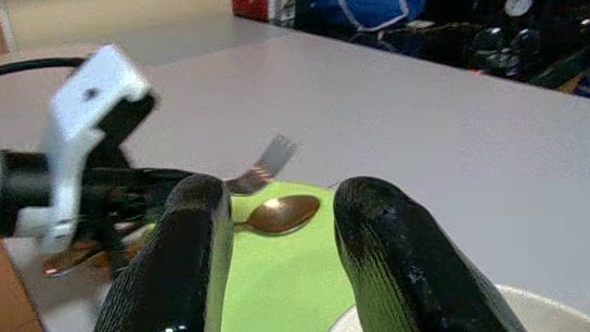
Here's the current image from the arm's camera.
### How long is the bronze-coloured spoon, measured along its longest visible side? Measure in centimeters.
Approximately 6.3 cm

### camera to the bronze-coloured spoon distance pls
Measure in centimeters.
Approximately 36.2 cm

